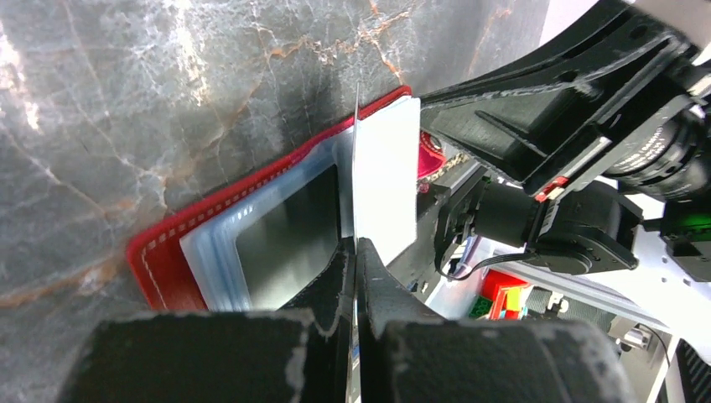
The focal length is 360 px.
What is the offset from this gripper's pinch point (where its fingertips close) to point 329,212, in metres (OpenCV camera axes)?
(-0.013, -0.014, 0.015)

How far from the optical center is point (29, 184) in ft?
0.23

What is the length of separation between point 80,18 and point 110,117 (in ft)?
0.06

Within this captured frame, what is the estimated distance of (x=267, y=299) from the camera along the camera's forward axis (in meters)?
0.14

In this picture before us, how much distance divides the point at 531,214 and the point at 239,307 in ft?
1.03

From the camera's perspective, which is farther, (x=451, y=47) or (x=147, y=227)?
(x=451, y=47)

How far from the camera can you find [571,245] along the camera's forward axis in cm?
32.5

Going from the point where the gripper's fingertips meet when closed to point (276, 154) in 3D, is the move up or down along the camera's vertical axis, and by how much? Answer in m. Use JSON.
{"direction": "up", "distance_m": 0.035}

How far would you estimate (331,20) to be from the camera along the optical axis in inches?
5.22

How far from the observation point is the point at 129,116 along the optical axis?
3.28 inches

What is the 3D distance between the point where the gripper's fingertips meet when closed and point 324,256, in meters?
0.03

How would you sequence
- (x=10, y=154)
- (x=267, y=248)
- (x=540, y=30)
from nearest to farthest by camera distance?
(x=10, y=154) → (x=267, y=248) → (x=540, y=30)

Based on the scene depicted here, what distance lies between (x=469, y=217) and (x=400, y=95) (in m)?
0.21

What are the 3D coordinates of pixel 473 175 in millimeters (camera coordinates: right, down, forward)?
(120, -29, 390)

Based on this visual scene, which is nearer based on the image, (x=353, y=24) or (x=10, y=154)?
(x=10, y=154)

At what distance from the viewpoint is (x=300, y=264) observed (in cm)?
15.5

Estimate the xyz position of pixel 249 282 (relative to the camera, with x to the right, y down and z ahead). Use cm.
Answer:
(-4.1, 2.9, 13.1)

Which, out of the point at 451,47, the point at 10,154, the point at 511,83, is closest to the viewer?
the point at 10,154

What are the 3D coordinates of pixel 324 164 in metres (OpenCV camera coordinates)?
(-0.016, -0.016, 0.151)

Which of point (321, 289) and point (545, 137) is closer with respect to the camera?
point (321, 289)

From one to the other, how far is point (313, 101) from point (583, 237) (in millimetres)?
284

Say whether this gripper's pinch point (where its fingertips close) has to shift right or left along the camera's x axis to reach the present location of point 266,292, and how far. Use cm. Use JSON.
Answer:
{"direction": "left", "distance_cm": 3.5}

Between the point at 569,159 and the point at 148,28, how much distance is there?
20.0 centimetres

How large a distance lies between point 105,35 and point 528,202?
0.37 m

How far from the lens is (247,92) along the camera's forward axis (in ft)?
0.36

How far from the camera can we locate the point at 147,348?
0.104 feet

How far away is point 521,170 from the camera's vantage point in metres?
0.22
